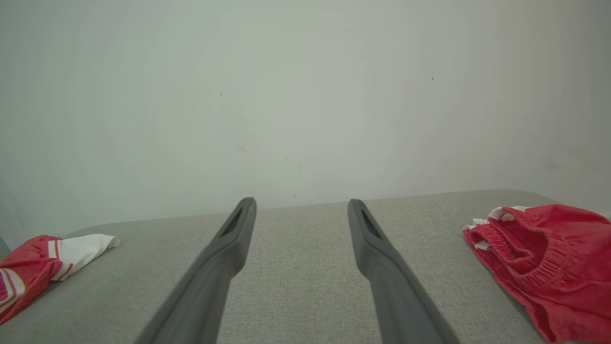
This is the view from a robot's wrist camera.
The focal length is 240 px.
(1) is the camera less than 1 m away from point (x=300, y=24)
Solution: yes
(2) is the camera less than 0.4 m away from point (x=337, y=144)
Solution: no
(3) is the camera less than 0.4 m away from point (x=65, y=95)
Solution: no
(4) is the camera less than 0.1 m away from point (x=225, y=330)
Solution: no
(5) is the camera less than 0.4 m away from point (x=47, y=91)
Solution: no
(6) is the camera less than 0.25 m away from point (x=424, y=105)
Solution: no
